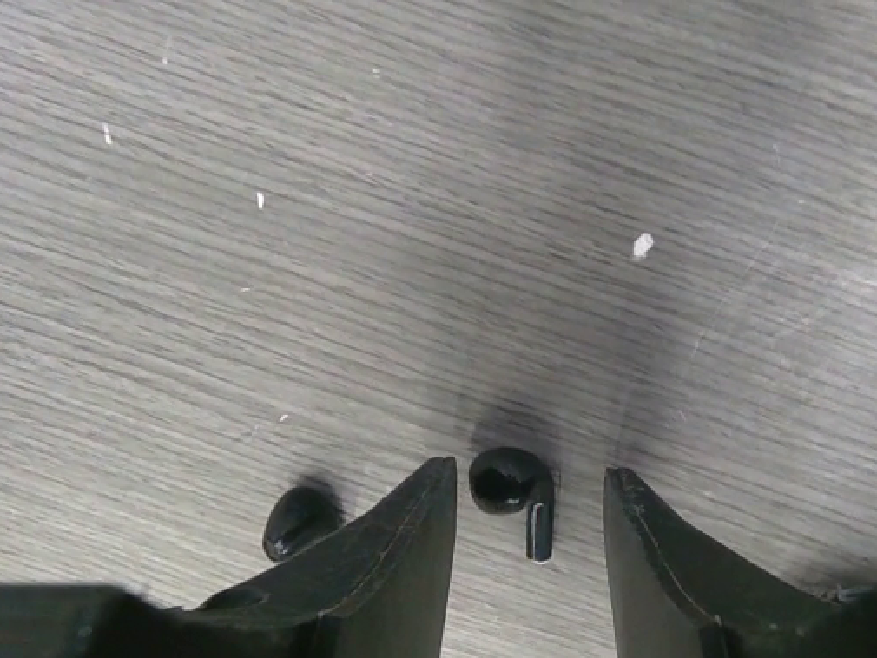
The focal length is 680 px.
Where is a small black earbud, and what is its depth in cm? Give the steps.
Position in the image: (511, 478)
Endpoints: (480, 455), (553, 528)
Size in pixels = √((553 − 480)² + (528 − 455)²) = 103 px
True size ≈ 2.4 cm
Distance = focal length × true size / size in pixels = 680 × 2.4 / 103 = 15.8 cm
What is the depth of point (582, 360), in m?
0.146
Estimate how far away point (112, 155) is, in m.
0.142
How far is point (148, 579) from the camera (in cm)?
18.4
